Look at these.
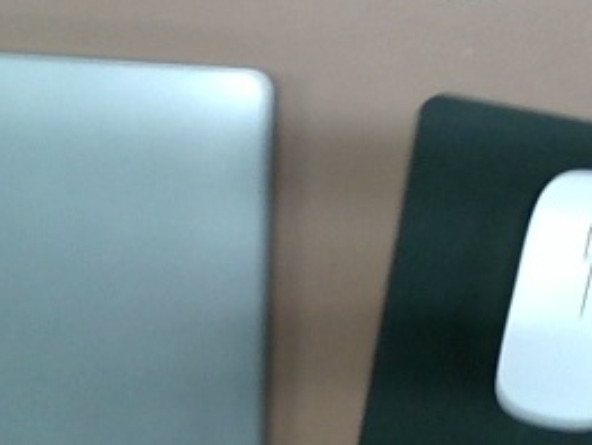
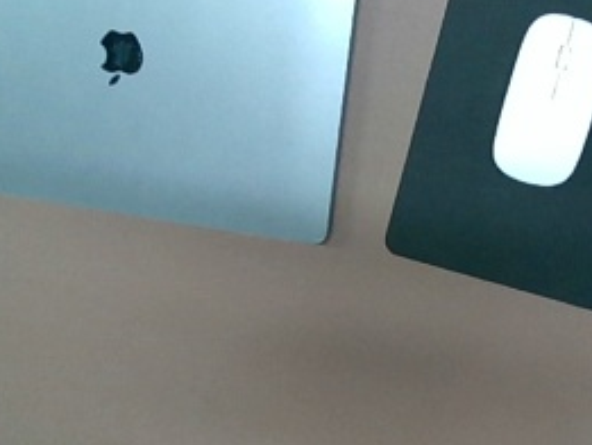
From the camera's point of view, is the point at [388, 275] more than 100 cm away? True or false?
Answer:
False
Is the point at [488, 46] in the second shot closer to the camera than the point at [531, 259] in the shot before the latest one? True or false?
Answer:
False
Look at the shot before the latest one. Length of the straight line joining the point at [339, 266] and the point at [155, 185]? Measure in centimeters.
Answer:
8.6
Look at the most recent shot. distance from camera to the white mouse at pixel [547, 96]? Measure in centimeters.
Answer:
56.2
